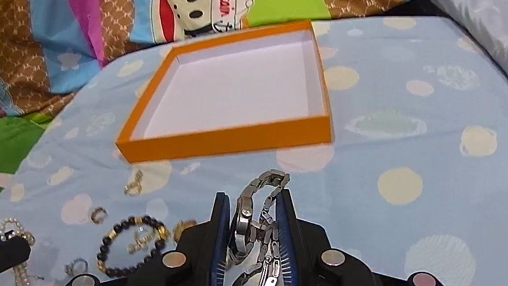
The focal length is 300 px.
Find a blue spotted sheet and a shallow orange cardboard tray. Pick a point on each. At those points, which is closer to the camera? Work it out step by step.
Blue spotted sheet: at (421, 142), depth ~ 22.4 cm
Shallow orange cardboard tray: at (227, 137), depth ~ 26.0 cm
Depths: 22.4 < 26.0
Answer: blue spotted sheet
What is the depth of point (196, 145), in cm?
27.0
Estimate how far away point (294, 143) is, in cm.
25.7
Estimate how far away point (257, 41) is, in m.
0.412
